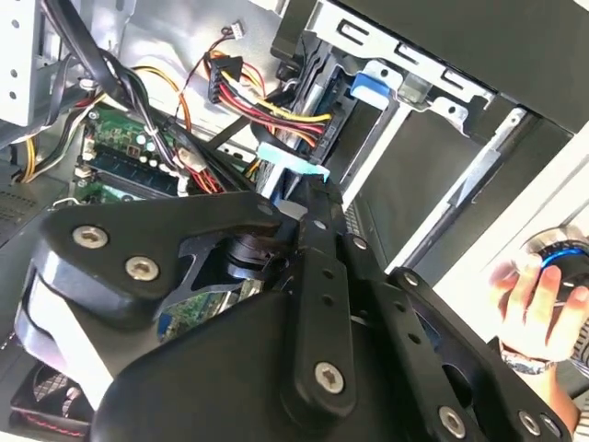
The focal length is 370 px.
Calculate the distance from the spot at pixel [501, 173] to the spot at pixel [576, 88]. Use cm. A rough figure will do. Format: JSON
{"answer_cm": 4}
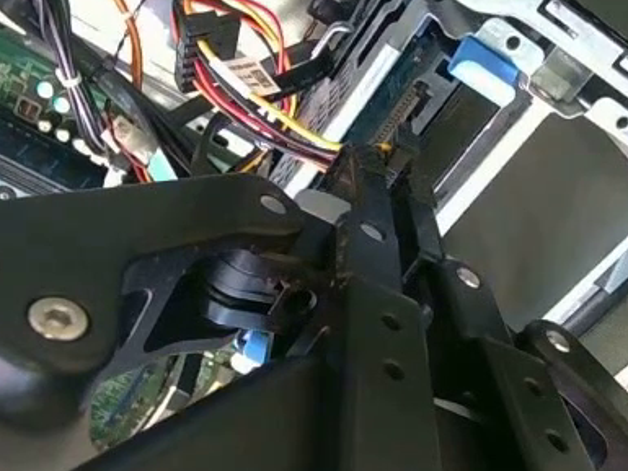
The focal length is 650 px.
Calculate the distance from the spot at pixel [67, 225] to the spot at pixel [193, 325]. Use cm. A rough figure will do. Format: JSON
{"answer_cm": 3}
